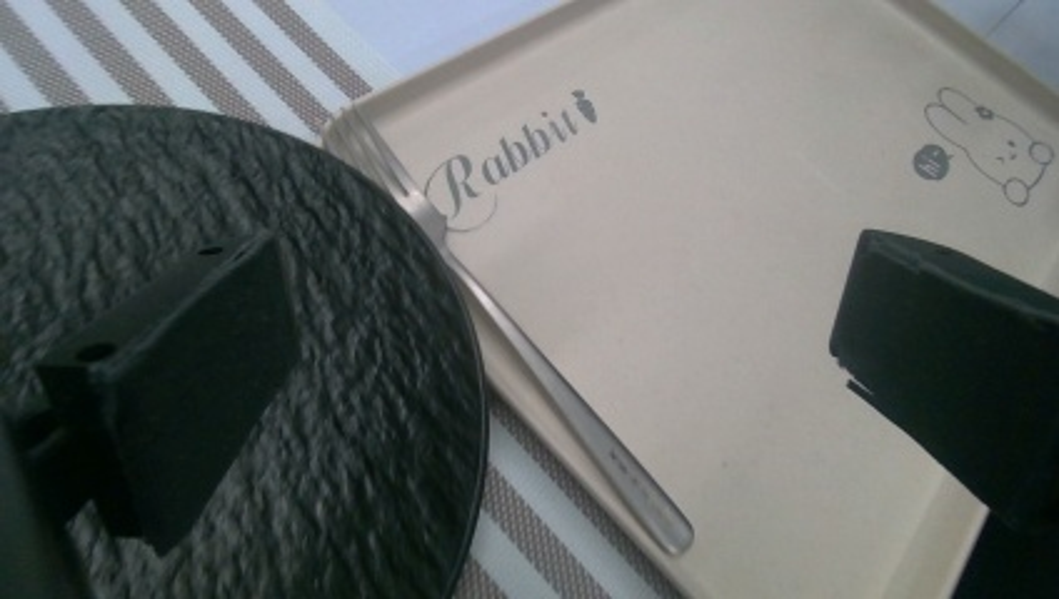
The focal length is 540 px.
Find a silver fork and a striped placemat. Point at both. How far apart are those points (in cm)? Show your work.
Silver fork: pixel (355, 143), depth: about 20.4 cm
Striped placemat: pixel (263, 61), depth: about 22.8 cm
Difference in the image plane: about 6.3 cm
Depth difference = 22.8 - 20.4 = 2.4 cm
Total distance = sqrt(difference in the image plane^2 + depth difference^2) = sqrt(6.3^2 + 2.4^2) = 6.7 cm
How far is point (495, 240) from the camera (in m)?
0.21
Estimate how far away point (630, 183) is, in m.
0.23
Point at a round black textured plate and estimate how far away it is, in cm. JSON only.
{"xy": [340, 517], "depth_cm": 14.3}
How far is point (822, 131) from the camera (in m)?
0.28
